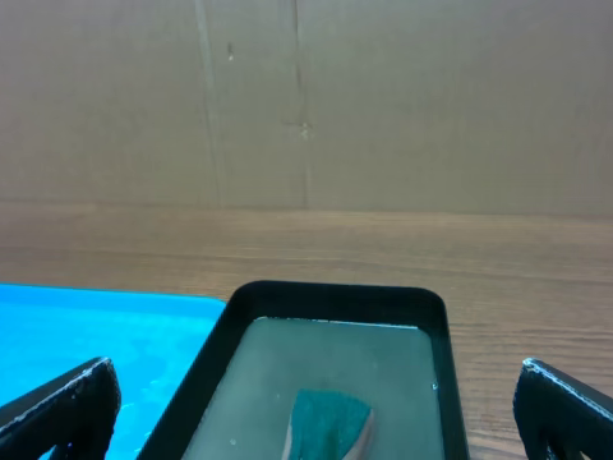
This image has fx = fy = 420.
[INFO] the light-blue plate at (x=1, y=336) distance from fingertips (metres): 0.442
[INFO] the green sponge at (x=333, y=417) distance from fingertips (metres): 0.195
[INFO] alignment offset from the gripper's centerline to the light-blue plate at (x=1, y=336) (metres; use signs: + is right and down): -0.310, 0.194
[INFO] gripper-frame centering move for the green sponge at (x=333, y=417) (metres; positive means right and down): 0.012, 0.152
